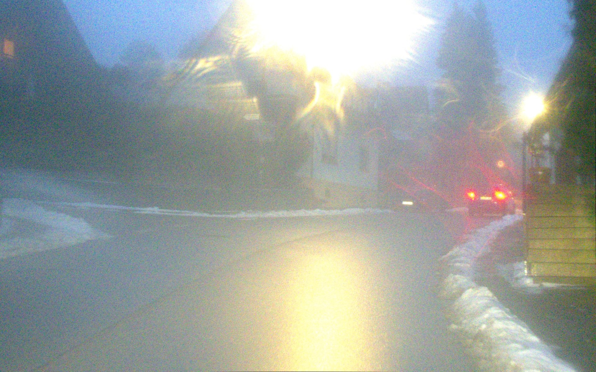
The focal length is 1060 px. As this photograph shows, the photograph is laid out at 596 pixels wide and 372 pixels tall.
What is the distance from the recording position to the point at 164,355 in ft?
29.3

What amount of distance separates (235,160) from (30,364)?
1226 inches

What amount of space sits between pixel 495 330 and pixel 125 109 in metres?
29.3

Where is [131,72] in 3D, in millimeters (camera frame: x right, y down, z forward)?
(-7157, -4774, 46292)

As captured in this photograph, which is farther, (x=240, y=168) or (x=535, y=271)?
(x=240, y=168)

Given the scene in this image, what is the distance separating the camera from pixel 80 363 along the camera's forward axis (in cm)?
842

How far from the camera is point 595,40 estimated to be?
39.2ft

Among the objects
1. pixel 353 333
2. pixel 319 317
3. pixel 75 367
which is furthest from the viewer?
pixel 319 317

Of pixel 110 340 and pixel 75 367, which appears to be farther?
pixel 110 340

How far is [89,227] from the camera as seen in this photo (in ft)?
76.0

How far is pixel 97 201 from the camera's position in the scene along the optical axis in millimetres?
34515

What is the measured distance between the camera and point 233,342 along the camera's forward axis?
31.8 ft

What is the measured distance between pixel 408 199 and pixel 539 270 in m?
38.3

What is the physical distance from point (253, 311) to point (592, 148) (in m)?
4.07

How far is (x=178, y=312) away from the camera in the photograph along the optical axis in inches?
459

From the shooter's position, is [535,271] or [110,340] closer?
[110,340]

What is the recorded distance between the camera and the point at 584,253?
49.6 feet

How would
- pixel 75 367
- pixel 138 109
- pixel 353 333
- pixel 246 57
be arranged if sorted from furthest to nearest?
1. pixel 246 57
2. pixel 138 109
3. pixel 353 333
4. pixel 75 367

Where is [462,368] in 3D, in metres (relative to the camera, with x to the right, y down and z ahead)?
(1.35, 1.51, 8.64)

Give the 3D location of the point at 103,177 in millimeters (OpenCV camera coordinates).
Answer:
(-6729, -177, 37191)

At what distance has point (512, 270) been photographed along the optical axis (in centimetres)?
1752

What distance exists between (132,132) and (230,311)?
1000 inches

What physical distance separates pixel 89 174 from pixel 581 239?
80.5ft
